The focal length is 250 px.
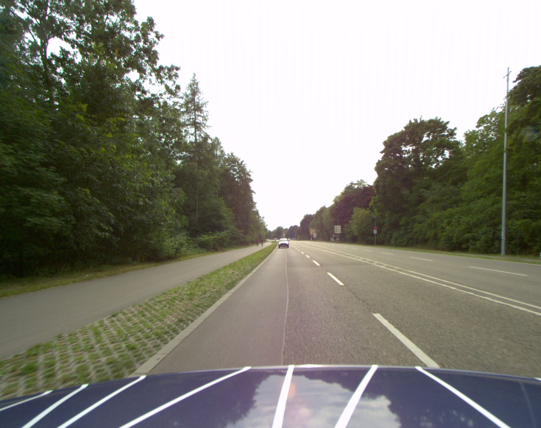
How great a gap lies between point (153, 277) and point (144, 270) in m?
2.57

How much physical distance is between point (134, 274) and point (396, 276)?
11831 mm

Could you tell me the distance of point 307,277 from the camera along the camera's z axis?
963 cm

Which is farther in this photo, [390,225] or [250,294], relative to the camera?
[390,225]

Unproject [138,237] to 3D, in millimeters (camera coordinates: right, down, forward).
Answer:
(-7383, 1396, 14632)

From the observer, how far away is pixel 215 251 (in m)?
28.7

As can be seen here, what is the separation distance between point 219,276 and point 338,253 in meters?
13.8

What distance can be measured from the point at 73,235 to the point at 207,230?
73.2 ft

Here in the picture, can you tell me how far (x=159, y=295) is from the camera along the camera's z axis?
7.65m

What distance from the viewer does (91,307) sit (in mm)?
6488

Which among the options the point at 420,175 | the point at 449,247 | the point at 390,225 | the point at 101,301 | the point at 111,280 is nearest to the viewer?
the point at 101,301

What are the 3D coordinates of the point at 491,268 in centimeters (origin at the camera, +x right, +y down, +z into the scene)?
(967, 237, 977)

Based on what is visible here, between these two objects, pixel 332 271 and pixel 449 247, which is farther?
pixel 449 247

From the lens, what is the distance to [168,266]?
50.3 ft

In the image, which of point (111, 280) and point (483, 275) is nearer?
point (483, 275)

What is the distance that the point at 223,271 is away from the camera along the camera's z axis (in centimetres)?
1262

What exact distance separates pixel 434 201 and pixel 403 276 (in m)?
26.4

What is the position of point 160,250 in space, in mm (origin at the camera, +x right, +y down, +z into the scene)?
(-6914, 2381, 16291)

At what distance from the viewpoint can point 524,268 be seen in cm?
934

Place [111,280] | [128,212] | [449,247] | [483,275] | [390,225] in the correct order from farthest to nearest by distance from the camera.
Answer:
[390,225], [449,247], [128,212], [111,280], [483,275]

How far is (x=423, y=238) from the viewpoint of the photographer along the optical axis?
1212 inches

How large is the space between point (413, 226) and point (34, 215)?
3728cm

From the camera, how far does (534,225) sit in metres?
15.5
